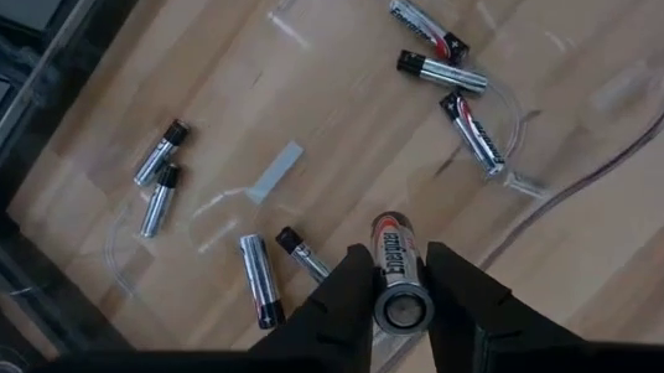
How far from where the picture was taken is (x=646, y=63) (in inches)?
6.78

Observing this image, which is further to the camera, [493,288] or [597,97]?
[597,97]

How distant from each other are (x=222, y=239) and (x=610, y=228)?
196 millimetres

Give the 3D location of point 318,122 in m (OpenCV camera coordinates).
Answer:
(-0.007, -0.034, 0.213)

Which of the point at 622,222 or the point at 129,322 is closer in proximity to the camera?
the point at 622,222

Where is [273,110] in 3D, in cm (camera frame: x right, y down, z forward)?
(-3.2, -4.1, 22.0)

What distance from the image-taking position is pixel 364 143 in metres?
0.206

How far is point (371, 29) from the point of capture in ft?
0.674

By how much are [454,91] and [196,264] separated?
0.554 feet

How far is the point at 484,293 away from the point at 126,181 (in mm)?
230

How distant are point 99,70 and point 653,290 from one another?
32.0cm

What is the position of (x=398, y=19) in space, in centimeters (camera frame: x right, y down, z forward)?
(3.3, -8.4, 20.1)

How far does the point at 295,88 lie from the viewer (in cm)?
21.7

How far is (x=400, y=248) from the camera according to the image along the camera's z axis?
10.1cm

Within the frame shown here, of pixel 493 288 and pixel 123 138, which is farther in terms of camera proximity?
pixel 123 138

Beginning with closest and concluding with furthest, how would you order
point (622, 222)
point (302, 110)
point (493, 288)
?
point (493, 288)
point (622, 222)
point (302, 110)

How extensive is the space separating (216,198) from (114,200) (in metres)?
0.069

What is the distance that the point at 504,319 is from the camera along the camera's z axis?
6.4 centimetres

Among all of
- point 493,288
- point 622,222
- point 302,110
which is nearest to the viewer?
point 493,288

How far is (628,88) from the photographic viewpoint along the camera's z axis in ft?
0.571

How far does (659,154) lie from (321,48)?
0.548 ft

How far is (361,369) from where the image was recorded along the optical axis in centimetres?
7.2

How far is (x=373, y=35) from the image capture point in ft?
0.673
